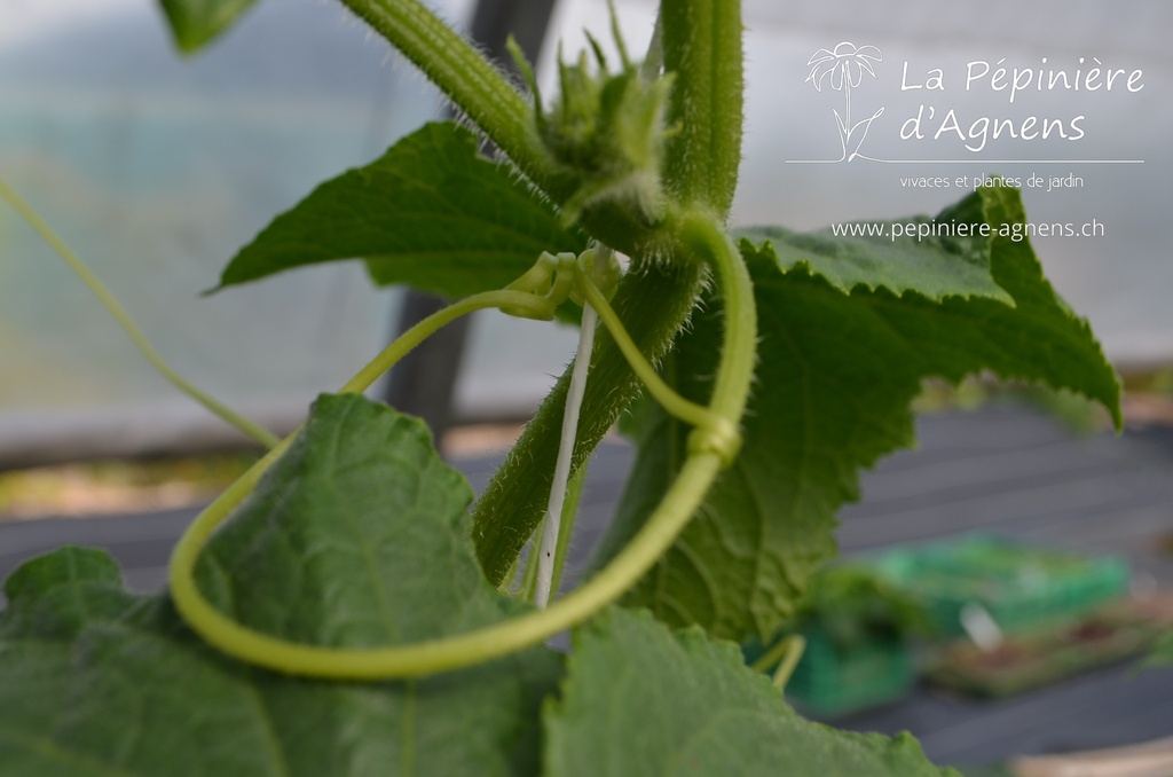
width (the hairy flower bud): 0.6 in.
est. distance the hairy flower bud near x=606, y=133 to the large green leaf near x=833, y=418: 4.5 in.
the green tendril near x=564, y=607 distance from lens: 7.7 in.
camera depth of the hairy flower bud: 8.3 in.
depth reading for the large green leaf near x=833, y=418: 12.2 in.
